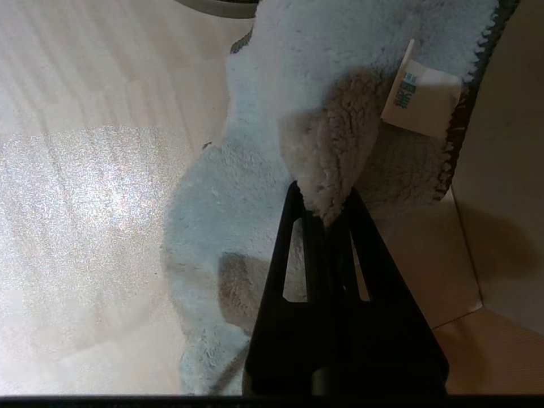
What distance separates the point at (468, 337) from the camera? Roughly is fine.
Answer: 24 cm
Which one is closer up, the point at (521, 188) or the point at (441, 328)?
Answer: The point at (521, 188)
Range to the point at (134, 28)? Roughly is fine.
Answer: 22 cm
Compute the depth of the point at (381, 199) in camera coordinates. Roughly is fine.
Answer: 14 cm
